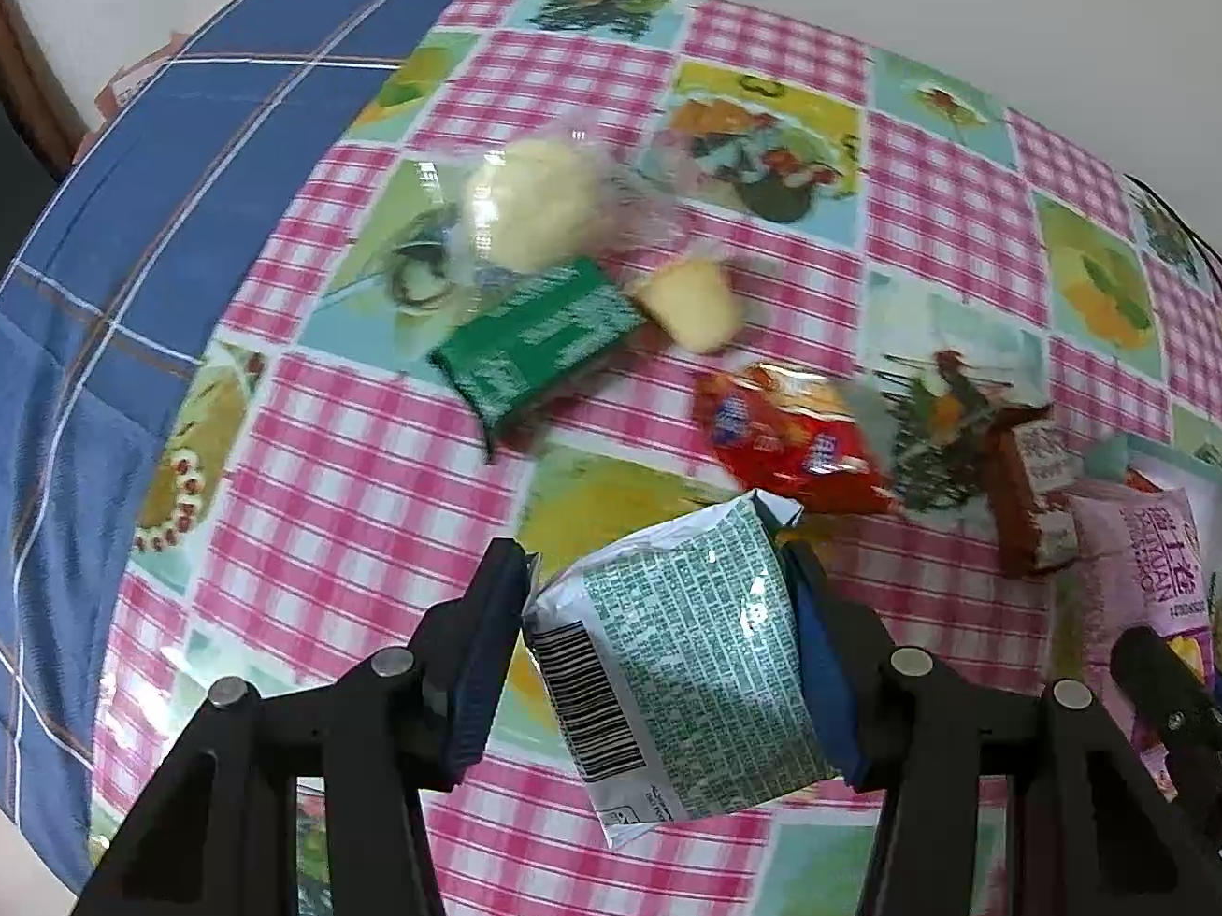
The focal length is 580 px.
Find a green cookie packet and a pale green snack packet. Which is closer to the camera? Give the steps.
Green cookie packet: at (515, 351), depth ≈ 20.4 cm
Pale green snack packet: at (666, 651), depth ≈ 9.7 cm
Depths: 9.7 < 20.4
Answer: pale green snack packet
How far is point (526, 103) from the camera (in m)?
0.286
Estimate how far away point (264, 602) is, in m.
0.182
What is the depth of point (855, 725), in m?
0.064
